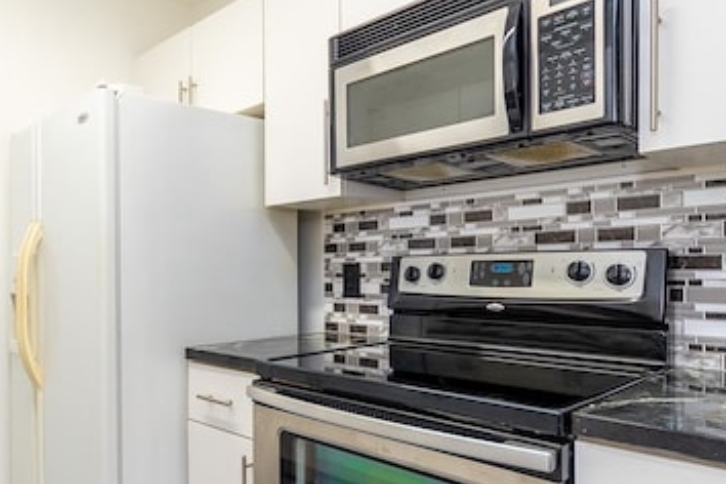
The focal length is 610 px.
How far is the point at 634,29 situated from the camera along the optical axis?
1320 millimetres

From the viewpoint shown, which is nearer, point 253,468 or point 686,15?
point 686,15

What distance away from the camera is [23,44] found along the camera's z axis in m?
2.26

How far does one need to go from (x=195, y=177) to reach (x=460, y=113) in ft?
2.67

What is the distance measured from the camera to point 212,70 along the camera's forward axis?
219 centimetres

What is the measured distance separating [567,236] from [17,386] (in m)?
1.89

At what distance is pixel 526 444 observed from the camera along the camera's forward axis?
1.06 meters

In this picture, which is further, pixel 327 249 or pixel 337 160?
pixel 327 249

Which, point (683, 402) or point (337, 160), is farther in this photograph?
point (337, 160)

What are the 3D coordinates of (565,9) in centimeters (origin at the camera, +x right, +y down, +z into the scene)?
(39, -47, 133)

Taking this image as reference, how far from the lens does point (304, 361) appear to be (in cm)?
153

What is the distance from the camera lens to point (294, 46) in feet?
6.27

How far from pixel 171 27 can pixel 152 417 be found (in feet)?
6.40

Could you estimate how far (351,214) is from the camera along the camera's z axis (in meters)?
2.21

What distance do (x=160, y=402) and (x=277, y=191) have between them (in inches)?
29.8

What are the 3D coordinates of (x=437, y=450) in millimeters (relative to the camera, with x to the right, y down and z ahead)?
(130, 386, 1149)

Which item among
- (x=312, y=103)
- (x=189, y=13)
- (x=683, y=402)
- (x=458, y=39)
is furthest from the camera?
(x=189, y=13)

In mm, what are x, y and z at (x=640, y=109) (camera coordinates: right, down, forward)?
(535, -260, 1335)

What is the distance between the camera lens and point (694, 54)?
4.18ft

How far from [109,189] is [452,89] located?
0.93m

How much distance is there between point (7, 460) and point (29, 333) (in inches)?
26.7

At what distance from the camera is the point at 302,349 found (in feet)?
5.81

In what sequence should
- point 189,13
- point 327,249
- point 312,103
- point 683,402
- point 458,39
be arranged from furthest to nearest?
1. point 189,13
2. point 327,249
3. point 312,103
4. point 458,39
5. point 683,402
